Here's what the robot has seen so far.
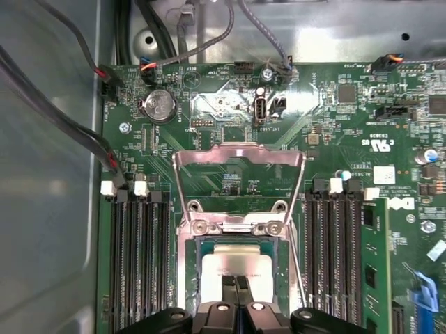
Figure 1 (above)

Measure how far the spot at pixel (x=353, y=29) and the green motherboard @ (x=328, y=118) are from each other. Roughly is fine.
Roughly 7 cm
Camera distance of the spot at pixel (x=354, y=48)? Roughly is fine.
Roughly 20 cm
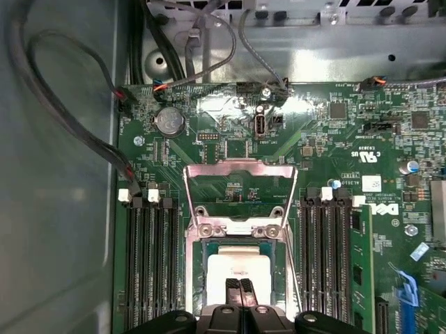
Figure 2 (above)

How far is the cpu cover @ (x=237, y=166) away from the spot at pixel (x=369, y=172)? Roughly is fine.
Roughly 11 cm
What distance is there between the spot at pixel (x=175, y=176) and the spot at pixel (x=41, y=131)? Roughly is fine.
Roughly 9 cm
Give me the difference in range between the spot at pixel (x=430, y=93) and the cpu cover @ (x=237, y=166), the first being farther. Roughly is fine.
Roughly 5 cm
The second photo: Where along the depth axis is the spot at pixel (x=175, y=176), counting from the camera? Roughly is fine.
Roughly 20 cm
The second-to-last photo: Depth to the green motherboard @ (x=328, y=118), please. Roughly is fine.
Roughly 18 cm
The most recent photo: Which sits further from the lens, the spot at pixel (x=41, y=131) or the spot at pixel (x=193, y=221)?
The spot at pixel (x=193, y=221)
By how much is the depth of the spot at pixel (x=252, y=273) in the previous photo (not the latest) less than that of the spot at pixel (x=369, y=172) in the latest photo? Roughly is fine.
3 cm
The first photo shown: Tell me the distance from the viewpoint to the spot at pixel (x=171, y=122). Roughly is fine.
Roughly 18 cm
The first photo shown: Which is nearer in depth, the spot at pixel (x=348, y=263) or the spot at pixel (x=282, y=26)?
The spot at pixel (x=348, y=263)
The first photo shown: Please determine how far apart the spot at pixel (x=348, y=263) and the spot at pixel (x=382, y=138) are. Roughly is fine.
Roughly 8 cm
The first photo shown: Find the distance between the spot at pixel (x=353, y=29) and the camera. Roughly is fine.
Roughly 20 cm
